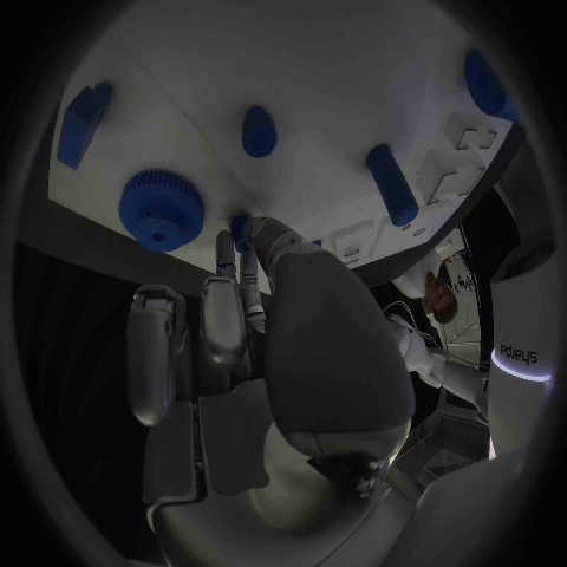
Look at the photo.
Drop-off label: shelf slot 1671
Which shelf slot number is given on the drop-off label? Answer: The label gives shelf slot 1671.
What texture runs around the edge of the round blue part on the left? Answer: Its edge is ridged with a row of small teeth.
Camera-to-point at column 161, row 209 range? Measure in inches. Write numbers in words. Answer: Three inches
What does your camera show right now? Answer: A robotic hand is reaching toward a pale table with several blue parts on it, while a person and part of a white robot body can be seen to the right.
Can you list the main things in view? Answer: Robotic hand, blue parts, pale table, white robot body, person
